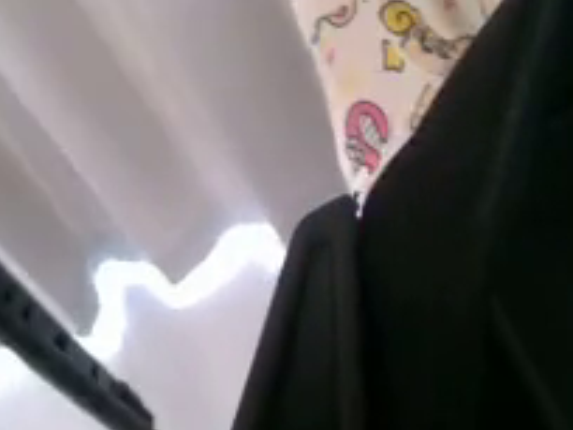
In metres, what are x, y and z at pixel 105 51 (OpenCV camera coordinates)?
(-0.225, -0.200, 1.137)

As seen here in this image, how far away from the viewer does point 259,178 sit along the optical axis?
56.59 inches

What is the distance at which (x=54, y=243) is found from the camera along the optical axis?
1.372 metres

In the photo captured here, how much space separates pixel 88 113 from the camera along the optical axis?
1.207 meters

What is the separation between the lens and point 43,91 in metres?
1.152

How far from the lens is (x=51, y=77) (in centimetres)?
113.9

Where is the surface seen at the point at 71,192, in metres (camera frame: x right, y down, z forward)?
(-0.308, -0.032, 1.310)

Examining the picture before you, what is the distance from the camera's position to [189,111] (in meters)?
1.263

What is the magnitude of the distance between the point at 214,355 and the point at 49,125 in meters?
0.419

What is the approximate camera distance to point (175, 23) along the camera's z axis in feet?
3.682

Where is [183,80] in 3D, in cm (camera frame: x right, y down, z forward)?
(-13.7, -17.7, 121.5)

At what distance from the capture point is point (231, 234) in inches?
57.36

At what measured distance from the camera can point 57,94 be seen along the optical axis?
1163mm
